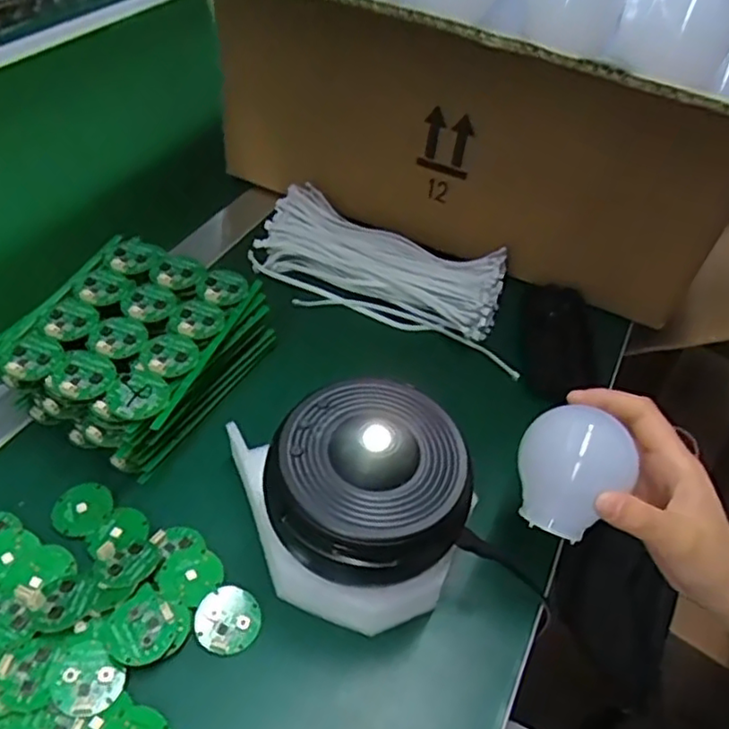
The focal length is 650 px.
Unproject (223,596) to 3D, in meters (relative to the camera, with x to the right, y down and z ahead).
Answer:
(-0.079, 0.130, 0.361)

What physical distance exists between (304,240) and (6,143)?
0.410 metres

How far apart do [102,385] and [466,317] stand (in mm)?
262

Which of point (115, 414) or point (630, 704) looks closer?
point (115, 414)

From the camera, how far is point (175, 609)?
348mm

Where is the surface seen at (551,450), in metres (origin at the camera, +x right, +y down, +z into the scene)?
(0.097, 0.045, 0.337)

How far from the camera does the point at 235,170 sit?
0.624 meters

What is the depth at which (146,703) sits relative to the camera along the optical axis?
325 mm

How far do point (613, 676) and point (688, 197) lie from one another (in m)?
0.474

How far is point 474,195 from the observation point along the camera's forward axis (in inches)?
20.96

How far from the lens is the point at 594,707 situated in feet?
2.130

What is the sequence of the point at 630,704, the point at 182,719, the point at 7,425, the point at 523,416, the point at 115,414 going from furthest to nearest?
the point at 630,704 > the point at 523,416 > the point at 7,425 > the point at 115,414 > the point at 182,719

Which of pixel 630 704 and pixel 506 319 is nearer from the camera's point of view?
pixel 506 319

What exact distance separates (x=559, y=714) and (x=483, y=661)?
39.9cm

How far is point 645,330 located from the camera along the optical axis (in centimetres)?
54.6

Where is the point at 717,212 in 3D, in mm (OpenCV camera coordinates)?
(249, -107, 456)

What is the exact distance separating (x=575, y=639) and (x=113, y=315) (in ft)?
1.835

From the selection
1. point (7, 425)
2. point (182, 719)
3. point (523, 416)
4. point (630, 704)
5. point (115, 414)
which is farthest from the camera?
point (630, 704)

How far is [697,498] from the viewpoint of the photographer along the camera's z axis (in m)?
0.329

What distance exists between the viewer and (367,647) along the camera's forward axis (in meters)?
0.357

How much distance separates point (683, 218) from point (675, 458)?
0.211 m

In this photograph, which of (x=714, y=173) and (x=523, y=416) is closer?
(x=714, y=173)

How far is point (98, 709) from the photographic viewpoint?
31.8cm
